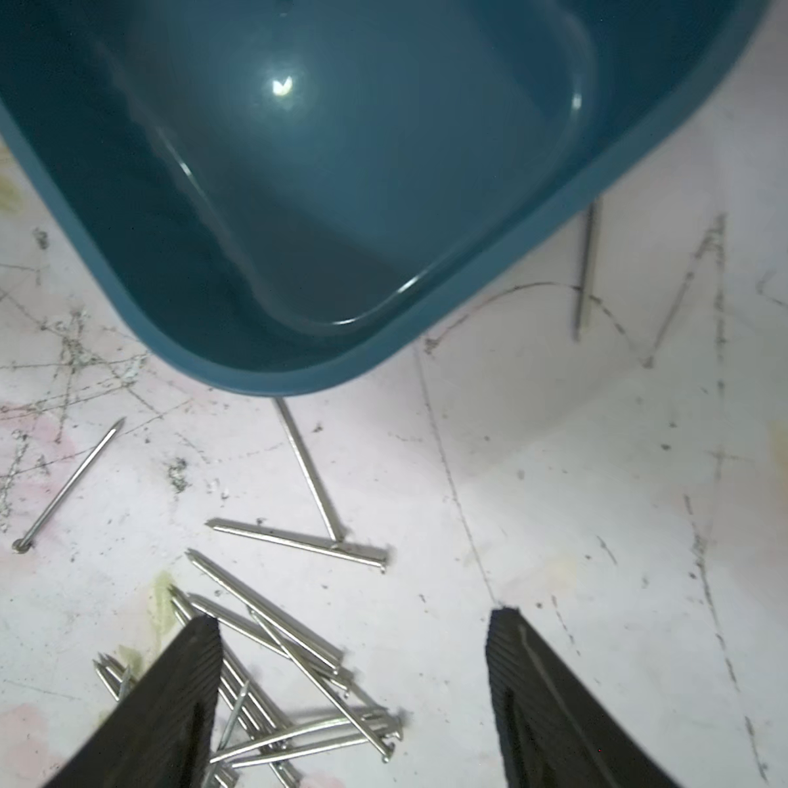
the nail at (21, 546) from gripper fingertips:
17.5 centimeters
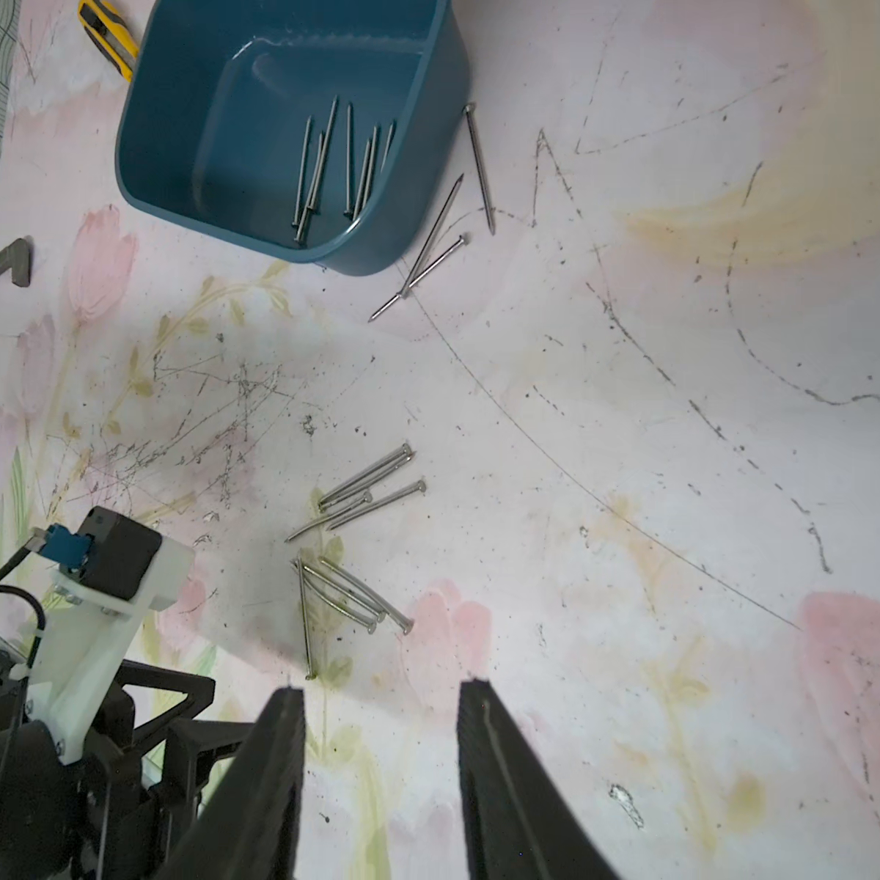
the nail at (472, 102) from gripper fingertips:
30.4 centimeters
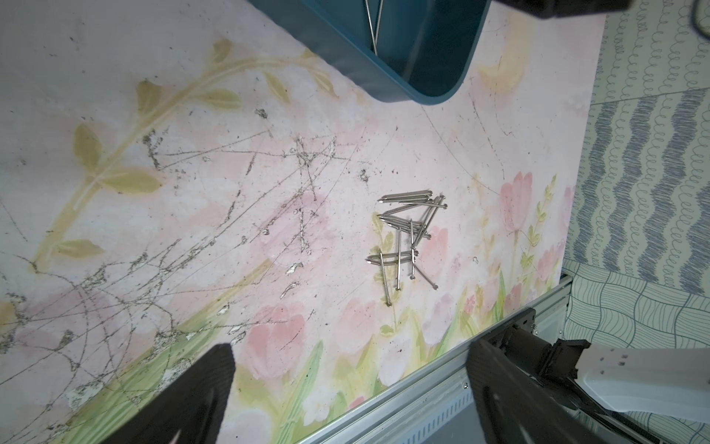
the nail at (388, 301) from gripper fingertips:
21.8 centimeters
